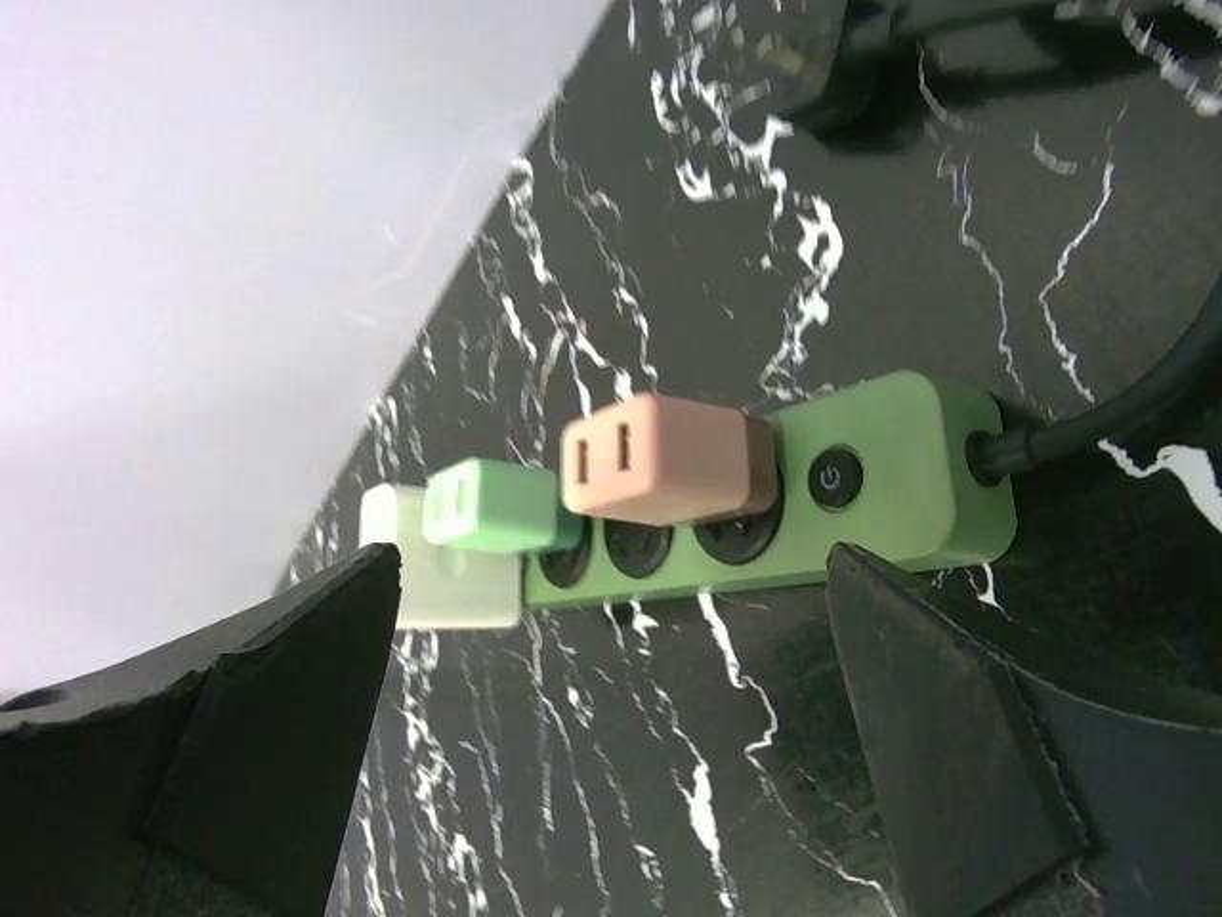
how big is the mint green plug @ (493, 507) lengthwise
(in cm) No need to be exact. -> 6 cm
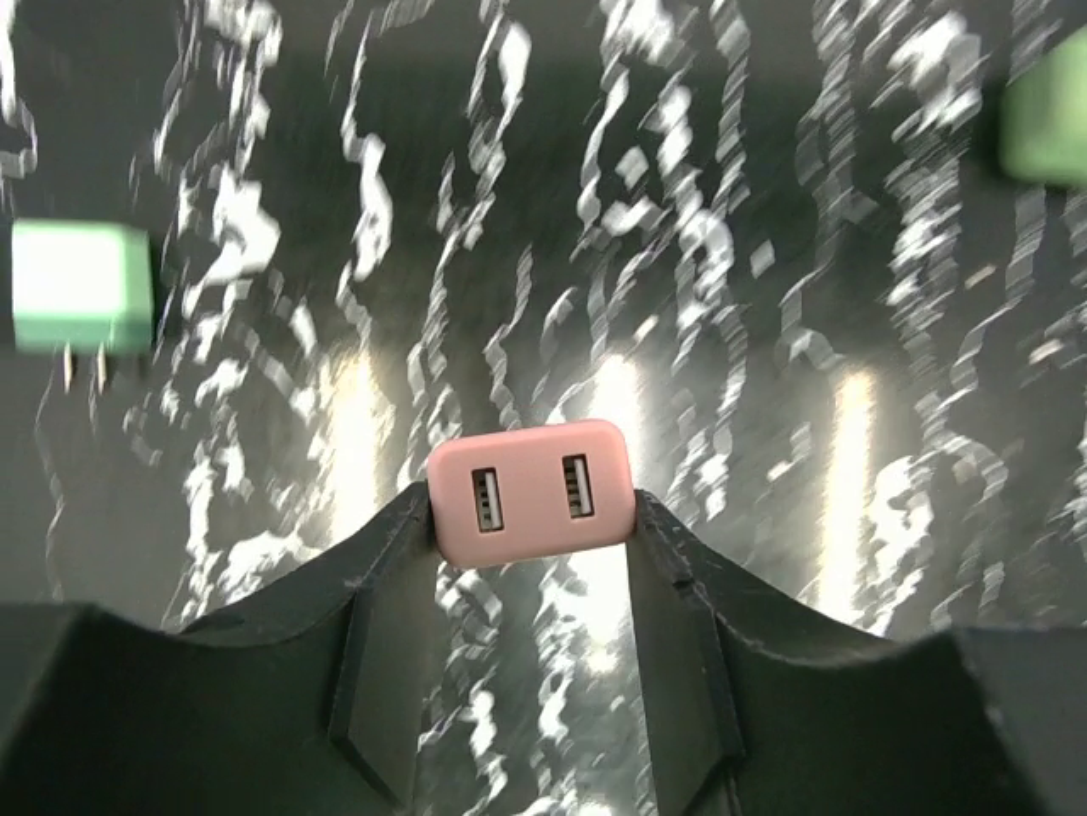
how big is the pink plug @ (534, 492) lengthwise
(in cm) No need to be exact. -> 4 cm
